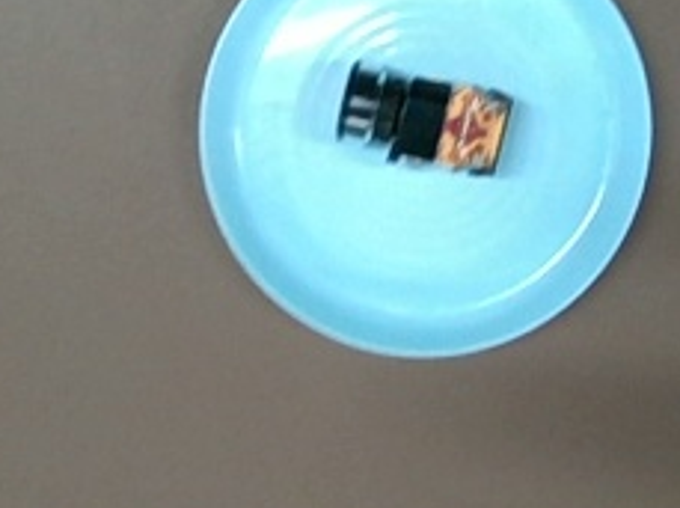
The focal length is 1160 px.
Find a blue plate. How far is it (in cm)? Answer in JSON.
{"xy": [408, 259], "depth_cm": 49.2}
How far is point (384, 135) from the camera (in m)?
0.468
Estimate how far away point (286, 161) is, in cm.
49.1
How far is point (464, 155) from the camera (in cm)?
46.4
